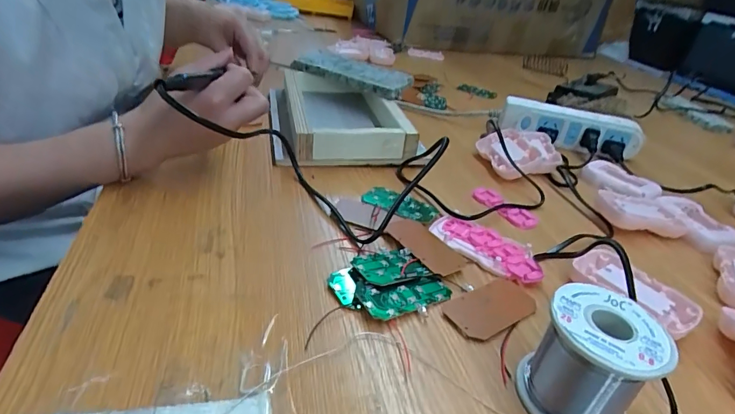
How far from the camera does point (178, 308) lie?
0.940ft

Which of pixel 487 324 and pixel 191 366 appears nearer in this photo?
pixel 191 366

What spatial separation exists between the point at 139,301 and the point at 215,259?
58 millimetres

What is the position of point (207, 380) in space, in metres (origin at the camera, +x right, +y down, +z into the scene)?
(-0.089, 0.096, 0.240)

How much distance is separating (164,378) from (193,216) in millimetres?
167

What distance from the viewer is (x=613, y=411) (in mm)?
231

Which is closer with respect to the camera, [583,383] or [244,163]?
[583,383]

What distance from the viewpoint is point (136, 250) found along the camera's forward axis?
1.079 ft

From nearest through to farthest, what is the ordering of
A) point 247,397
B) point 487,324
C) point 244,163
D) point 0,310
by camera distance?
1. point 247,397
2. point 487,324
3. point 244,163
4. point 0,310

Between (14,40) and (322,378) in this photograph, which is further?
(14,40)

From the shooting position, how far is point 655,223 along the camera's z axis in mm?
446

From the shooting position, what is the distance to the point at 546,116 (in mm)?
626

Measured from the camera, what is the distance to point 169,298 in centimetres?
29.2

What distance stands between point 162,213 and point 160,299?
0.11 meters

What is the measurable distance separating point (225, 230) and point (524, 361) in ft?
0.81

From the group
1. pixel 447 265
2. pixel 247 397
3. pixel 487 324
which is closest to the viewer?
pixel 247 397

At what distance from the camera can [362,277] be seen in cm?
31.8

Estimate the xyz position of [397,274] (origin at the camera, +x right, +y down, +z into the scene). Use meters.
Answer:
(0.023, 0.051, 0.327)

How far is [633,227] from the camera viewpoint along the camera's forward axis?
0.44m

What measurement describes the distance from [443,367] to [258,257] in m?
0.17

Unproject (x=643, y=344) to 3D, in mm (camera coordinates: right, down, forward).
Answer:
(141, 70, 221)

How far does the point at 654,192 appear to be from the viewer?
51.1 cm

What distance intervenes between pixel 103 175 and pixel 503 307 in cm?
36.2
